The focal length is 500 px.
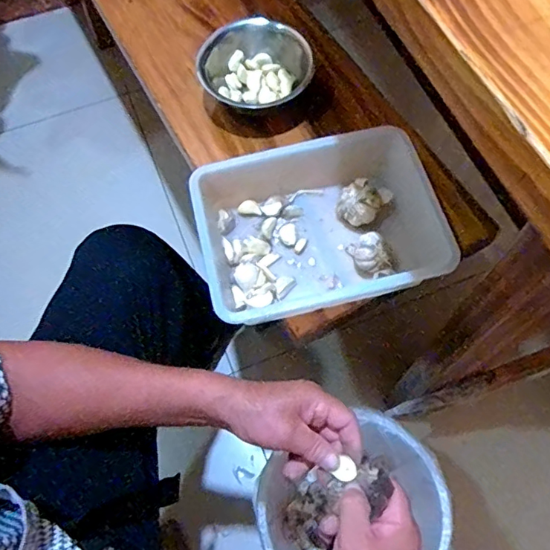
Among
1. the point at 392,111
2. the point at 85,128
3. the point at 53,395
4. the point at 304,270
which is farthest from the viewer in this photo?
the point at 85,128

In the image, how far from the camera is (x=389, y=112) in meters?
0.732

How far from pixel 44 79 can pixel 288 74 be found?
35.23 inches

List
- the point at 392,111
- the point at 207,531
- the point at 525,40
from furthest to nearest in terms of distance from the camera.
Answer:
the point at 207,531
the point at 392,111
the point at 525,40

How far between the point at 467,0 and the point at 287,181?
0.341 meters

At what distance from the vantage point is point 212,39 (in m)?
0.715

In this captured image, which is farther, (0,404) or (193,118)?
(193,118)

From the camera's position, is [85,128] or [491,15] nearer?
[491,15]

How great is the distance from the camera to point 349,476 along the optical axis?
43.1cm

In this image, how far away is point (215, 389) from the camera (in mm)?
445

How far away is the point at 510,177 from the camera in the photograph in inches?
11.60

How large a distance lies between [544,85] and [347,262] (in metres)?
0.342

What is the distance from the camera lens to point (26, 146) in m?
1.257

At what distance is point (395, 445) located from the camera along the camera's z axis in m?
0.662

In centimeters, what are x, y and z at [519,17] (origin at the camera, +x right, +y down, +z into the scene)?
(15.4, -16.2, 31.4)

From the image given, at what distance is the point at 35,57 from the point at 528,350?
1.422 meters

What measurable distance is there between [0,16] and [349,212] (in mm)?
1344

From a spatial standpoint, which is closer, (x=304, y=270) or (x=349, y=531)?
(x=349, y=531)

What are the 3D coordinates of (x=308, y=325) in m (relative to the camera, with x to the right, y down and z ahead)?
(0.040, 0.059, 0.592)

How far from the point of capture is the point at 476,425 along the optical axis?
3.083ft

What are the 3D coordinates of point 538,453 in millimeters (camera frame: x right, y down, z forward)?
(484, 328, 920)

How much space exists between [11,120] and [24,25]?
34.8 cm

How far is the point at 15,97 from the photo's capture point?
1288mm
